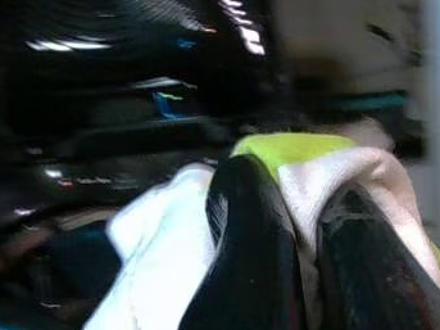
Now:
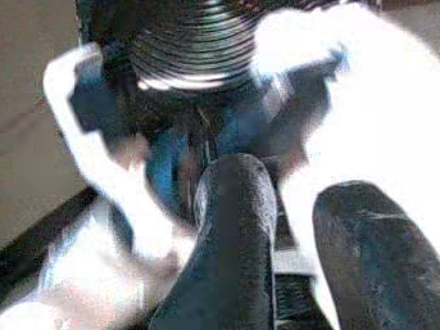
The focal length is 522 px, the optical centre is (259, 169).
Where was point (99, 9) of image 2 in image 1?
out of view
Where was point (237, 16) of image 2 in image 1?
out of view
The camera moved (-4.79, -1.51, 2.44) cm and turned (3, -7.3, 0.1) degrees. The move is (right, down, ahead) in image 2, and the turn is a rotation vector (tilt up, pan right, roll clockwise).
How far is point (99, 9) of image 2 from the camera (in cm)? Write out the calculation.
In image 1: out of view, so can't triangulate
Depth ≈ 75.5 cm
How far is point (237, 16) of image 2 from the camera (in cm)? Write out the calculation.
In image 1: out of view, so can't triangulate
Depth ≈ 72.0 cm
